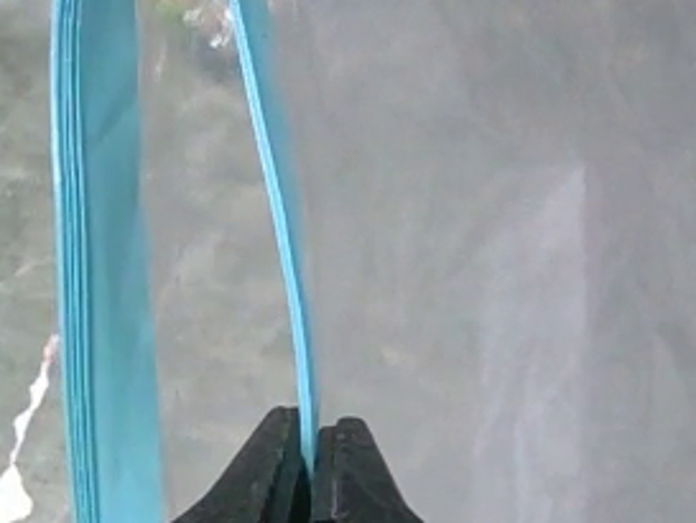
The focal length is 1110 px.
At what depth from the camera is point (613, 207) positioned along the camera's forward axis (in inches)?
13.87

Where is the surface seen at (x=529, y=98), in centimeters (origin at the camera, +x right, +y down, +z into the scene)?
(5.9, -5.3, 36.3)

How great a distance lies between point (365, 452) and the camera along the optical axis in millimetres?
128

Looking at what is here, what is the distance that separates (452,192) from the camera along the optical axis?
0.37m

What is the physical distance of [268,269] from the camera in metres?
0.39

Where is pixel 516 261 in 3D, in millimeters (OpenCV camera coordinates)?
(55, 0, 361)

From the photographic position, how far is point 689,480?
34.1cm

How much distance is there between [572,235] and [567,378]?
4.6 centimetres

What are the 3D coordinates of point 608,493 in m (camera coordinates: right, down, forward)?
(0.082, 0.073, 0.346)

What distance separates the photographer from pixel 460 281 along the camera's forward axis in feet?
1.20

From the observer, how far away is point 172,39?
0.40 m

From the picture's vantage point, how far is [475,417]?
361 mm

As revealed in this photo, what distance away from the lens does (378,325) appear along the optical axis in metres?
0.37
